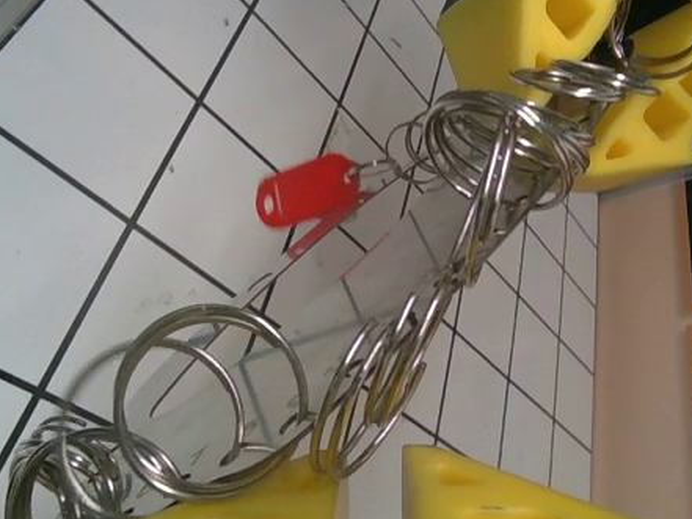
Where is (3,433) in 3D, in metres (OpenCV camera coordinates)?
(-0.149, 0.076, 0.273)

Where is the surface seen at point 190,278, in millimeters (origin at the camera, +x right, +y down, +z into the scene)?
(-89, 11, 361)

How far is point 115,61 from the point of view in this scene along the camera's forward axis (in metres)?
0.354

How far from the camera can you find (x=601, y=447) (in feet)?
2.442

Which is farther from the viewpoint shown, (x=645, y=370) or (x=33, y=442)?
(x=645, y=370)

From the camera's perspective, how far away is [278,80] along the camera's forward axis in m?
0.453

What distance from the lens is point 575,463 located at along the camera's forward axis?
68.2 cm

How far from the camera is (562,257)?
77.6 centimetres

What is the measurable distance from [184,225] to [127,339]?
0.251 feet

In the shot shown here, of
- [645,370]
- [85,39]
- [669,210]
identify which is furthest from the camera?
[669,210]

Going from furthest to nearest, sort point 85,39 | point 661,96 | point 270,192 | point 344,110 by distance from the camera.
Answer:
point 344,110 → point 270,192 → point 85,39 → point 661,96

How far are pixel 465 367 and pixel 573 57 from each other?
0.450 metres

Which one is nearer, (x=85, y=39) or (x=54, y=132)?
(x=54, y=132)

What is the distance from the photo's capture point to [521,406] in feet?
2.028

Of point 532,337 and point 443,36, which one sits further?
point 532,337

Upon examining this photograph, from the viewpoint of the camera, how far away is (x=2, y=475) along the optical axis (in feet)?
0.882

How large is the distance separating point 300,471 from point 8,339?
24.7cm

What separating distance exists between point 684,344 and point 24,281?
29.59 inches

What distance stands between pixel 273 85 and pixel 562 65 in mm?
342

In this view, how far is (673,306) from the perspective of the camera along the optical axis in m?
0.802

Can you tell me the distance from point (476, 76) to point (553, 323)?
620mm

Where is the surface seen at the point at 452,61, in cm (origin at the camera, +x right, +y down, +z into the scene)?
(2.6, -4.9, 15.1)

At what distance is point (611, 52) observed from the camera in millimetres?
146
